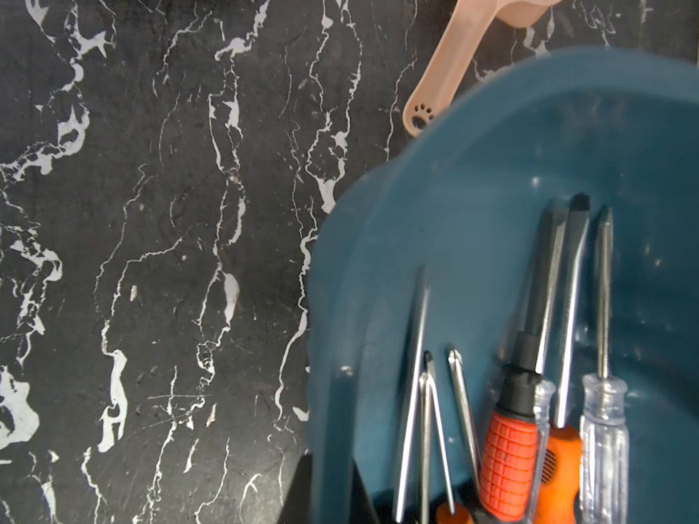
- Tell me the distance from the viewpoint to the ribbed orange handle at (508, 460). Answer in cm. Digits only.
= 13.6
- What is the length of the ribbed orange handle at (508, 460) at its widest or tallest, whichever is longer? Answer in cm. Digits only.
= 3.9
